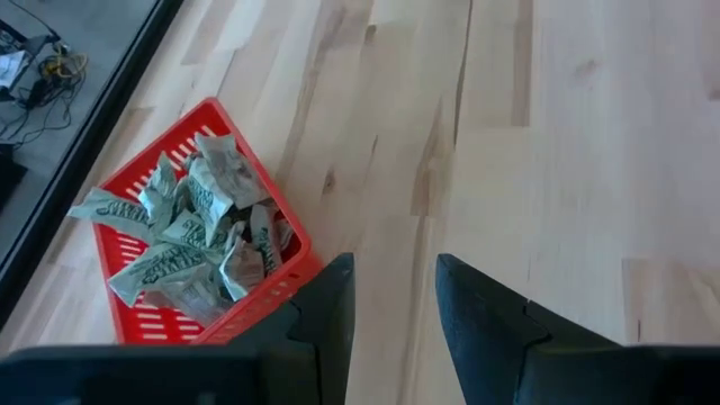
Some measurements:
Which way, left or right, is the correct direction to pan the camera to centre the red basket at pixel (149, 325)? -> left
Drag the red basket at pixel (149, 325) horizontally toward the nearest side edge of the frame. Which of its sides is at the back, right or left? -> right
